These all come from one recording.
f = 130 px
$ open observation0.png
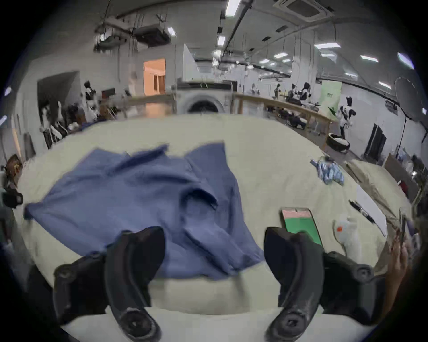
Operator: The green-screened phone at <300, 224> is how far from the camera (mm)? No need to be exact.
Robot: 191
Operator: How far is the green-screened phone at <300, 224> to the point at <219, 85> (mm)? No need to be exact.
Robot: 1355
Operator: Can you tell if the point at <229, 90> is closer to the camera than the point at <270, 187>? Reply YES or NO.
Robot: NO
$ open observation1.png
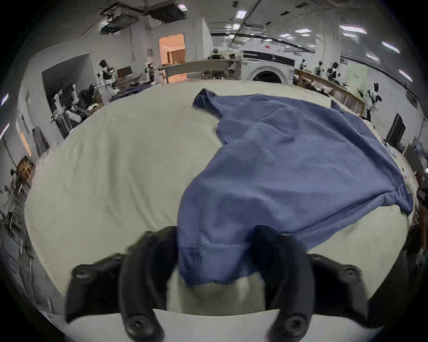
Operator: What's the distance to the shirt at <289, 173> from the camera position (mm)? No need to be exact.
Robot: 126
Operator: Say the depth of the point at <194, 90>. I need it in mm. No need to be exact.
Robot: 456
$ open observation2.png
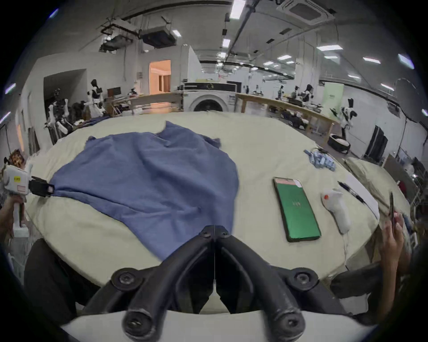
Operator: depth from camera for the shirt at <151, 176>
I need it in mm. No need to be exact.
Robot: 252
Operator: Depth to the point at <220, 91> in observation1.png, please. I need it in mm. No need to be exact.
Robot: 420
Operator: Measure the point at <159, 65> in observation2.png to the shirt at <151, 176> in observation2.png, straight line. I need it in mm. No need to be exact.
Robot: 7359
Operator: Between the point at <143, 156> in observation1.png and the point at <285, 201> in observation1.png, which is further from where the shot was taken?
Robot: point at <143, 156> in observation1.png
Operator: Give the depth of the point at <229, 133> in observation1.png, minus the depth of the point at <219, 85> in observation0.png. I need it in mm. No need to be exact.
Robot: -916
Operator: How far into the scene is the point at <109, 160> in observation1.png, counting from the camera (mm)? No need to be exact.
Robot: 176
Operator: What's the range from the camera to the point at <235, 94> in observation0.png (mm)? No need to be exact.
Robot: 1158
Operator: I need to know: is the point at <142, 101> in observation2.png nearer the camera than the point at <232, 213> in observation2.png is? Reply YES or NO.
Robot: NO
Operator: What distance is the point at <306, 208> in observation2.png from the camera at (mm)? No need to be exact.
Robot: 209
